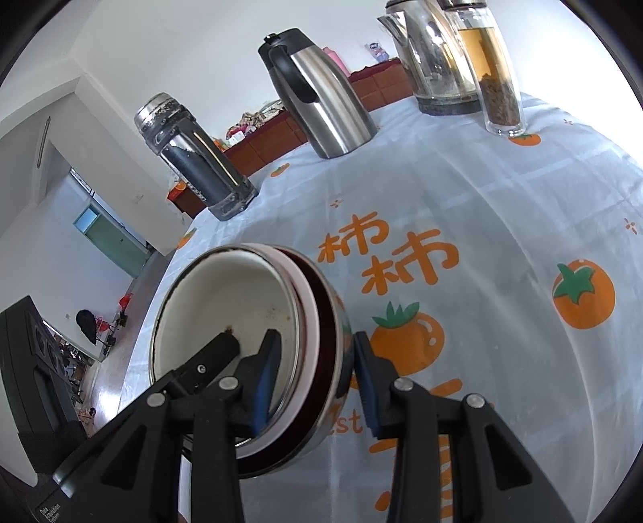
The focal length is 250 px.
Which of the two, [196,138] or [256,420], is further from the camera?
[196,138]

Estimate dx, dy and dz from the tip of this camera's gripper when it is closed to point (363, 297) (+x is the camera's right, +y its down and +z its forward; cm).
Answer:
(3.9, -1.8, 6.9)

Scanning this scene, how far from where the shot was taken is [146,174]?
2.487m

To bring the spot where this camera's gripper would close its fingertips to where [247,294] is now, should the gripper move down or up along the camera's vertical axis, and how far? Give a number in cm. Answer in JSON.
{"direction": "up", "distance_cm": 2.5}

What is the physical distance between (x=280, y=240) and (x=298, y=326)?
24.5 cm

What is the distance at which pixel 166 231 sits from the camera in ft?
10.792

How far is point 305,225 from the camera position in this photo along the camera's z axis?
1.036 ft

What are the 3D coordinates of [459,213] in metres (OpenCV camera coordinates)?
(0.132, -0.057, 0.192)

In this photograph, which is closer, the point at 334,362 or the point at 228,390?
the point at 228,390

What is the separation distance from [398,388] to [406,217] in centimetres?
18.9

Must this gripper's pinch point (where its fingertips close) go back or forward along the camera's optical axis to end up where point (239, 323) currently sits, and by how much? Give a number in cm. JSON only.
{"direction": "forward", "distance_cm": 2.6}

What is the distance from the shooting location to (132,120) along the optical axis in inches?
74.92

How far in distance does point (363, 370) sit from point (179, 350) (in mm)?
119

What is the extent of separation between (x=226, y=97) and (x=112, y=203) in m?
2.599

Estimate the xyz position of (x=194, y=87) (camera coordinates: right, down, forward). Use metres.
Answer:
(-1.232, -1.934, 1.753)

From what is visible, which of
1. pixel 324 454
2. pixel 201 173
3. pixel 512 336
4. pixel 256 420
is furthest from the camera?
pixel 201 173

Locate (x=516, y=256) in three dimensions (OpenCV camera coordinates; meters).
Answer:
(0.152, -0.014, 0.138)

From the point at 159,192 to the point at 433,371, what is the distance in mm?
3568

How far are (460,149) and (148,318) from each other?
670mm

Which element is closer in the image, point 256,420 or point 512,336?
point 256,420

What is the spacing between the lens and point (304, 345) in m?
0.093

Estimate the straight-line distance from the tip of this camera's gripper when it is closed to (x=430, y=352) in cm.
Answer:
7.6

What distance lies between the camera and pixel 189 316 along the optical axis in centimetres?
14.5

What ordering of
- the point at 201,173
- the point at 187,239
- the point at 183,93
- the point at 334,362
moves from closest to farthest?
the point at 334,362, the point at 201,173, the point at 187,239, the point at 183,93

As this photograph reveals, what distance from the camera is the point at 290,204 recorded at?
1.257ft

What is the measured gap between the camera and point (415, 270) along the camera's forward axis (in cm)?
18.5

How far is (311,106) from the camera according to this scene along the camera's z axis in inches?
13.53
